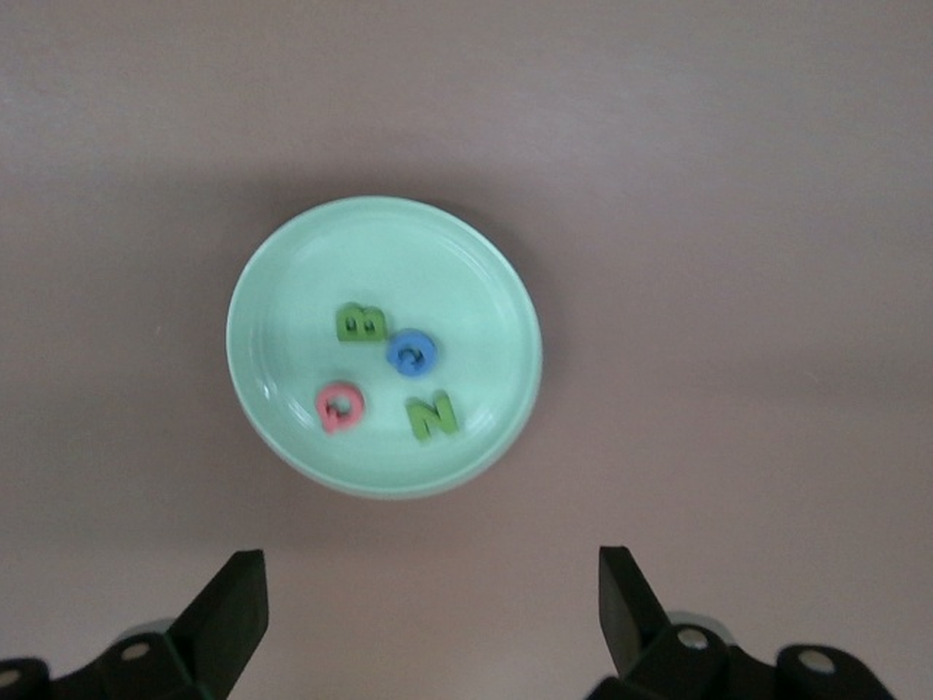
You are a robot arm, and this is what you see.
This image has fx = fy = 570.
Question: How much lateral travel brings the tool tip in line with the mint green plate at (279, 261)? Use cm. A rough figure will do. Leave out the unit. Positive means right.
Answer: -10

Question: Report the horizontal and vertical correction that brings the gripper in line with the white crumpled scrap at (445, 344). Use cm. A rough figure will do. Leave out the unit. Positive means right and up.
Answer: Not visible

